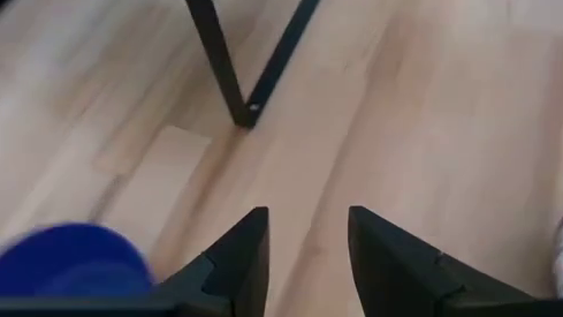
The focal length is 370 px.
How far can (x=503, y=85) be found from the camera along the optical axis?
0.940 ft

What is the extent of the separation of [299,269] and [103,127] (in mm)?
193

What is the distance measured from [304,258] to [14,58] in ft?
1.059

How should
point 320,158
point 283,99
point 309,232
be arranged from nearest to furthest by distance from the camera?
point 309,232
point 320,158
point 283,99

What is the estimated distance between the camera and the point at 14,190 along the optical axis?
0.279 meters

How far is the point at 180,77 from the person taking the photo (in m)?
0.315

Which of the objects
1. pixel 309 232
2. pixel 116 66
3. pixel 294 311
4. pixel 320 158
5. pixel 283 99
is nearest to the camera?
pixel 294 311

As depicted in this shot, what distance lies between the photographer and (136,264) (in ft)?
0.731

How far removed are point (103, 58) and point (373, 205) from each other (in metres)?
0.266

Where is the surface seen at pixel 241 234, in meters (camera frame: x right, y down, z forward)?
(-0.009, 0.017, 0.086)

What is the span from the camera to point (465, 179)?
0.841 ft

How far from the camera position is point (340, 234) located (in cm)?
24.6

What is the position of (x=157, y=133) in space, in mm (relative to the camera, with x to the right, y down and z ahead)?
(-98, -20, 292)

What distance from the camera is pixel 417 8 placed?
328 millimetres

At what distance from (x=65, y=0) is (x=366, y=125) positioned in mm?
325

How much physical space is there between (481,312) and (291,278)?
0.198m

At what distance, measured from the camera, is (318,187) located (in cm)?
26.2

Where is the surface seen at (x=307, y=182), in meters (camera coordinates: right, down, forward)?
(0.019, 0.017, 0.264)

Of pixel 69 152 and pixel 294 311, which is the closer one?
pixel 294 311

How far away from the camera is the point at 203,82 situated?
12.23 inches

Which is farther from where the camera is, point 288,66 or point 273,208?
point 288,66

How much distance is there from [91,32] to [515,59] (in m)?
0.370

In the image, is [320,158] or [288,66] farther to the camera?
[288,66]
